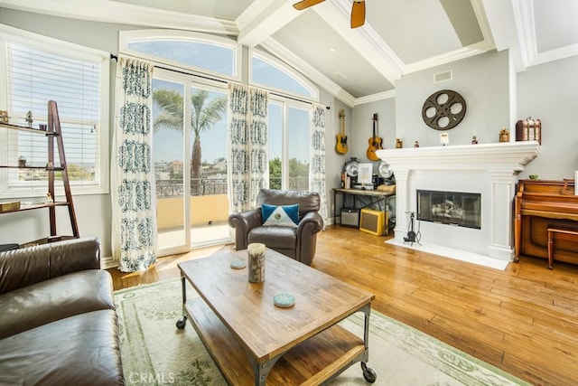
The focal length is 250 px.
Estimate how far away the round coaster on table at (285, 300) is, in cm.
143.1
